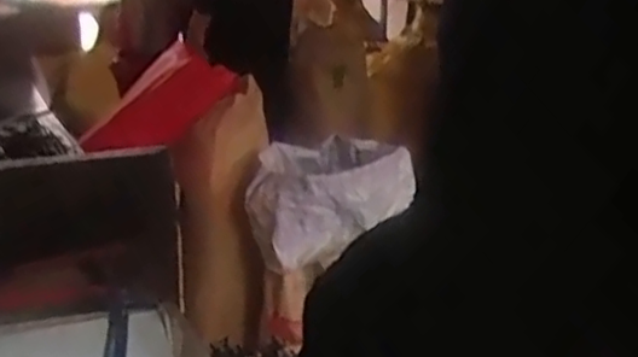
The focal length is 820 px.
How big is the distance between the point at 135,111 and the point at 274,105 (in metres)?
1.332

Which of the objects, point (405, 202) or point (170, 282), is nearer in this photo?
point (170, 282)

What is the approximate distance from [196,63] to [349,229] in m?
0.437

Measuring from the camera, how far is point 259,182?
5.369 ft

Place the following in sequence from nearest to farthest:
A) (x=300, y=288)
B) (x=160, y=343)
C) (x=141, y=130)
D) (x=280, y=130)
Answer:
(x=160, y=343) < (x=141, y=130) < (x=300, y=288) < (x=280, y=130)

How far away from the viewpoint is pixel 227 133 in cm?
170.4

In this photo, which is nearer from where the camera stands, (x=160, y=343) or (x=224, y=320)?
(x=160, y=343)

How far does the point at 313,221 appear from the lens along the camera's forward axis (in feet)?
5.266

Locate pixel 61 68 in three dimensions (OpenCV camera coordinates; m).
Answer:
(-0.797, -0.341, 2.554)

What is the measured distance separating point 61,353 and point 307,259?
4.099 ft

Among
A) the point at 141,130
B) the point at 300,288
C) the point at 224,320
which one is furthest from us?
the point at 224,320

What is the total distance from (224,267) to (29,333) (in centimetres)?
147.4

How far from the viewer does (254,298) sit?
2006 millimetres

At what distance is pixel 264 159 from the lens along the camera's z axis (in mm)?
1679

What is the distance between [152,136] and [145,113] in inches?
1.77

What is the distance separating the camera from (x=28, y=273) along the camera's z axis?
496 mm

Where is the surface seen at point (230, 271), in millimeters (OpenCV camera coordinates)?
(-204, 215, 1882)

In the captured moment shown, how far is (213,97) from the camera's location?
159.1 centimetres

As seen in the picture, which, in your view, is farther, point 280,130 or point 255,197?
point 280,130

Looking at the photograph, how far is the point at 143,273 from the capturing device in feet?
1.863

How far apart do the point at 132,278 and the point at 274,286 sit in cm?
115.7

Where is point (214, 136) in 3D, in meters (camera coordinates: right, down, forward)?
(-0.208, -0.083, 1.634)

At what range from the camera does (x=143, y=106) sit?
153.2 cm
